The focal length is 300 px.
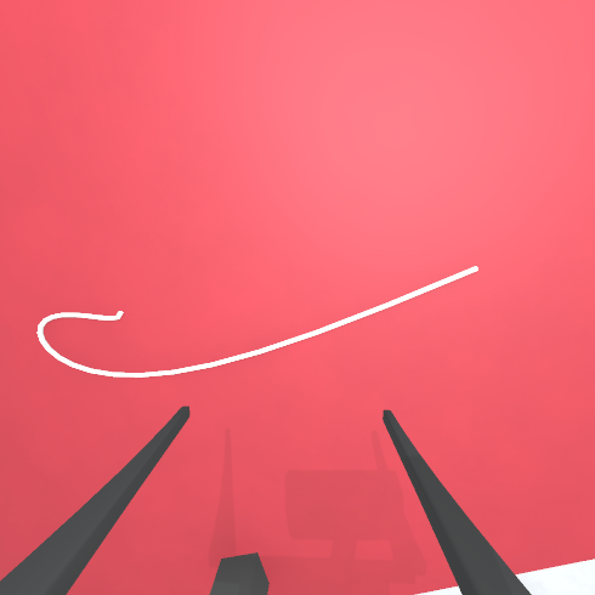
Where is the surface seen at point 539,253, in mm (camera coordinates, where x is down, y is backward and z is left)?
(-31, -214, -174)

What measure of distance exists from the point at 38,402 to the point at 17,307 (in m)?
0.088

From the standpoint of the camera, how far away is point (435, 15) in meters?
0.197

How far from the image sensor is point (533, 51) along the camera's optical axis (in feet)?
0.643

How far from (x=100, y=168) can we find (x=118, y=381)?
17.4cm

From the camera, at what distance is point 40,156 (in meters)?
0.232

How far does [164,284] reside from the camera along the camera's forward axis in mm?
241

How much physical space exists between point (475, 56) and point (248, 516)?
402 mm

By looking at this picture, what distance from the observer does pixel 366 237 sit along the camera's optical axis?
0.730 feet

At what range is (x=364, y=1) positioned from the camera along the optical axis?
20.0cm

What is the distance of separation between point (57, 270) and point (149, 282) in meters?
0.078

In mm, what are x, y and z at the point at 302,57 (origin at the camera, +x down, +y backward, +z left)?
(-160, -207, -4)

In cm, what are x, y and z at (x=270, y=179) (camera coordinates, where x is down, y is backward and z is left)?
(-8.6, -22.1, 2.0)

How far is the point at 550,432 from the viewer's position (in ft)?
0.770

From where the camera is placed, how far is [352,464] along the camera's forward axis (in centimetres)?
25.3

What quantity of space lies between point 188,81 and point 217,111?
2.7 cm

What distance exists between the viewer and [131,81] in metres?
0.219
